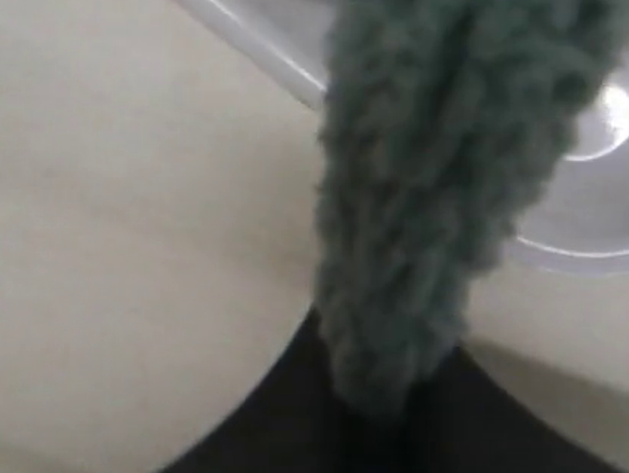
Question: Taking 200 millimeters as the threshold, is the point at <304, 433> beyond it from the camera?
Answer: no

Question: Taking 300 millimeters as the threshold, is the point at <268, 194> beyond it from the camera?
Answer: no

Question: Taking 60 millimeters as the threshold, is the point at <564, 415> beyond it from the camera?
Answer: yes

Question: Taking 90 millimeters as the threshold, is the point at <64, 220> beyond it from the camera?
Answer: yes

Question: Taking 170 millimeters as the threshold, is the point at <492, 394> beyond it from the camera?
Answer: no

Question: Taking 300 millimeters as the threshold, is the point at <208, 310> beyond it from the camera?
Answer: no

